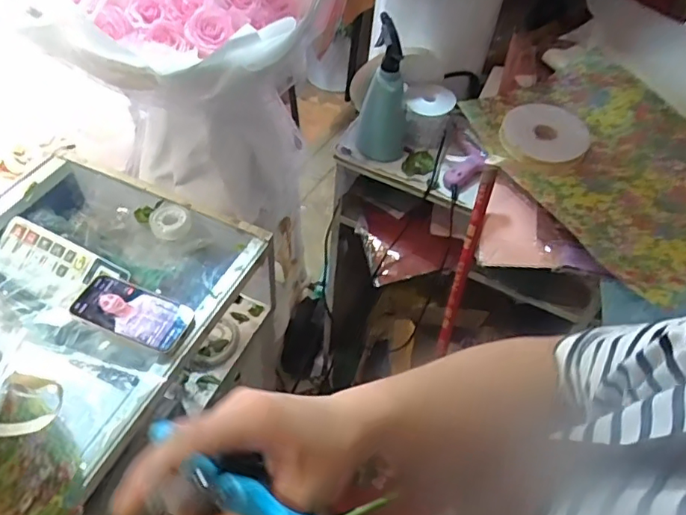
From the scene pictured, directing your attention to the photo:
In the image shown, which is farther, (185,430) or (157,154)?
(157,154)

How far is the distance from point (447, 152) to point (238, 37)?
431 mm

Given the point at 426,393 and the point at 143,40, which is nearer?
the point at 426,393

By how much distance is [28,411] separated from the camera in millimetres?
498

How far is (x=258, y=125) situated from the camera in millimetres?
1095

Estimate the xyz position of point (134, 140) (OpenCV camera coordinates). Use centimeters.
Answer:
(-44.0, -24.8, 117.3)

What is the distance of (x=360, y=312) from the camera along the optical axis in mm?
1426

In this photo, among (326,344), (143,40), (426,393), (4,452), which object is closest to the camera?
(426,393)

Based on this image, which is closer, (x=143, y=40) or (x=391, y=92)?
(x=143, y=40)

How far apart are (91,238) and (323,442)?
689 mm

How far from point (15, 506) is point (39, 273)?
1.415ft

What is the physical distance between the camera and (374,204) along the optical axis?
1.156 meters

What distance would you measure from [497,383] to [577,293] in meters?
0.694

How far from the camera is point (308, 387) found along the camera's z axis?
147.9cm

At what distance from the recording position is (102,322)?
0.681 meters

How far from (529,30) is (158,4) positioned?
32.44 inches

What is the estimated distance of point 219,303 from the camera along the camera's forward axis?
73.9 centimetres

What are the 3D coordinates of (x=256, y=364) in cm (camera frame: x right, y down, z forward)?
(-16.0, 19.7, 102.6)

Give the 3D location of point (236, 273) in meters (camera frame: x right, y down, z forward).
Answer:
(-0.146, 0.023, 0.760)

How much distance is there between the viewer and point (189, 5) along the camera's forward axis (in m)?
0.774

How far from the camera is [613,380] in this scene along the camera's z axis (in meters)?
0.328

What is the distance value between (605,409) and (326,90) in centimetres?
252.0

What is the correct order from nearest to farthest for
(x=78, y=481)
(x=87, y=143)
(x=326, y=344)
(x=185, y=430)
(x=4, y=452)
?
(x=185, y=430) → (x=4, y=452) → (x=78, y=481) → (x=87, y=143) → (x=326, y=344)
